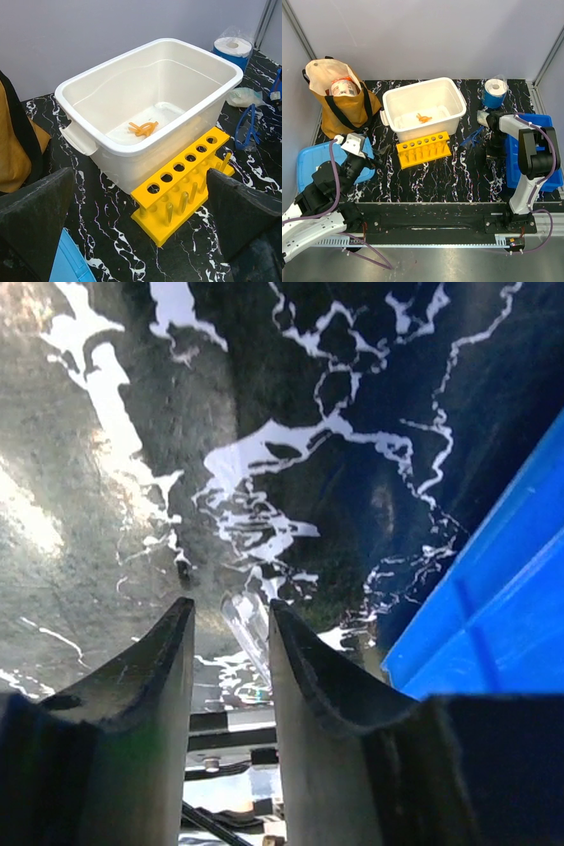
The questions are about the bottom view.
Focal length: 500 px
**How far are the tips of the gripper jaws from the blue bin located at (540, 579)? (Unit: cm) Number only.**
8.0

